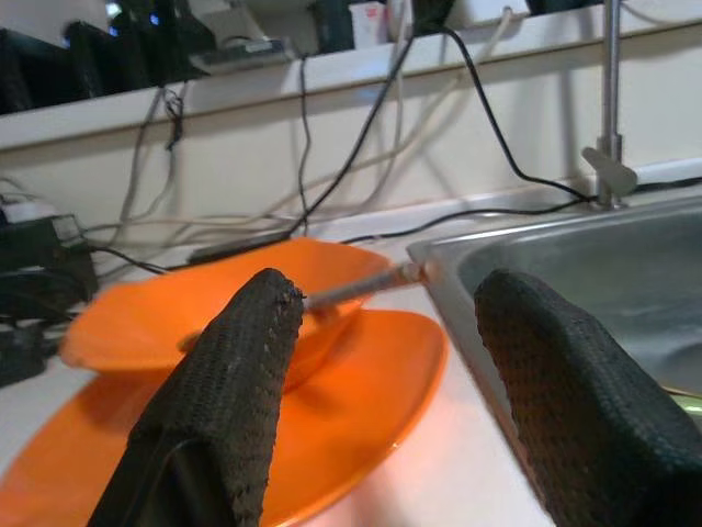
Q: Estimate the distance that separates the surface at (603, 430) and the metal utensil @ (358, 288). No need to be exact.
A: 12 cm
Q: If I'm looking through this camera, how far away is the surface at (145, 52)? No need to be exact.
A: 60 cm
Q: closer one? the surface at (603, 430) / the metal utensil @ (358, 288)
A: the surface at (603, 430)
Q: I'd like the distance from the camera to the surface at (18, 457). No need to be exact.
A: 24 cm
